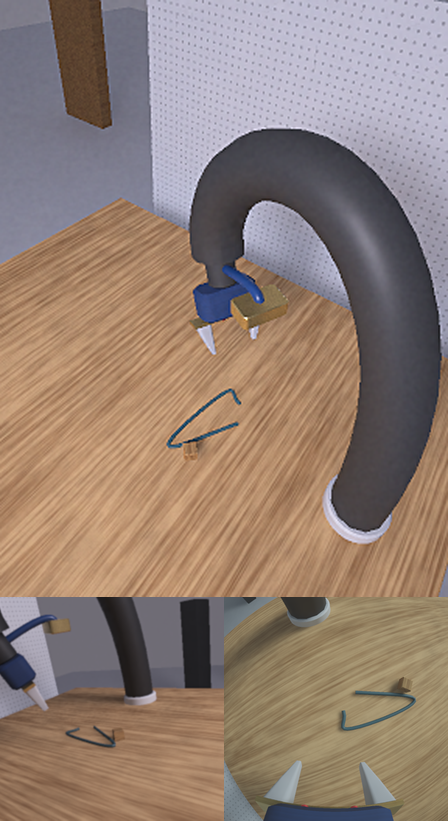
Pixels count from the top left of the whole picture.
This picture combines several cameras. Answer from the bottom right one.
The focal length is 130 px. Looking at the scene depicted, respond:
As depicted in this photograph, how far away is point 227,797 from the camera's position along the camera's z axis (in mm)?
233

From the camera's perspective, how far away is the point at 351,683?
0.682 ft

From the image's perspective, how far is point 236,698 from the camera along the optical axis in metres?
0.217

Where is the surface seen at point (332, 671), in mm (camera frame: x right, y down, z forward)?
(-6, -63, 209)

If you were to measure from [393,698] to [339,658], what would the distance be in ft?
0.376

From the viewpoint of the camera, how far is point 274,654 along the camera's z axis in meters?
0.215

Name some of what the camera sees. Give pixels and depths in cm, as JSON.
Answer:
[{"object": "block", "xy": [404, 685], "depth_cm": 18.5}]

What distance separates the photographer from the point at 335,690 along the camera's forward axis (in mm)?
209

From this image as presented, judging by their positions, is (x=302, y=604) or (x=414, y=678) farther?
(x=414, y=678)

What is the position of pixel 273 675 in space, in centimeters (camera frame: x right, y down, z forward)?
(-11.8, -6.3, 21.4)

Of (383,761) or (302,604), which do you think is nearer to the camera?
(302,604)

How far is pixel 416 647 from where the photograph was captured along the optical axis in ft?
0.669

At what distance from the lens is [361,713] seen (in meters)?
0.206

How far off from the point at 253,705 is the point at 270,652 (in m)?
0.111

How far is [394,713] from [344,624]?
190 millimetres

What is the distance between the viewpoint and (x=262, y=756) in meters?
0.212

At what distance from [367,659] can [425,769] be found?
9.81 inches
